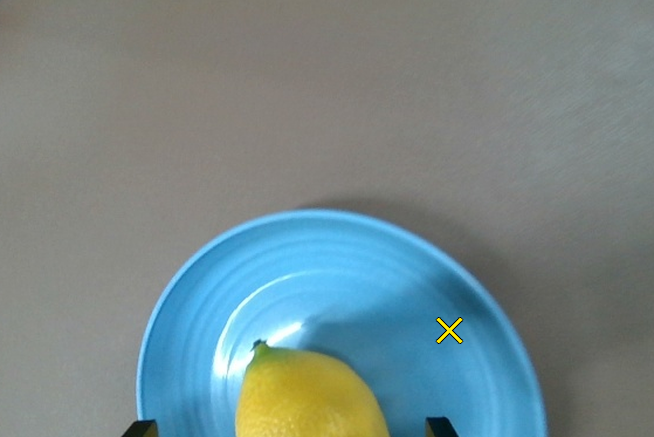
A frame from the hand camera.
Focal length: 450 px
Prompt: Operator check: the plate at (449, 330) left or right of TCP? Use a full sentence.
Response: The plate at (449, 330) lies to the gripper's right.

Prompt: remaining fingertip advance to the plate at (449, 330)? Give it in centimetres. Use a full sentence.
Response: Counting only the direction the gripper points, the plate at (449, 330) is ahead of the jaw tips by 3.5cm.

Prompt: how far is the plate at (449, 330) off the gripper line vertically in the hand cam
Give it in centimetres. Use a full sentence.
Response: For the arm to point straight at the plate at (449, 330), its up/down shift in the gripper's own frame is 2.5cm up.

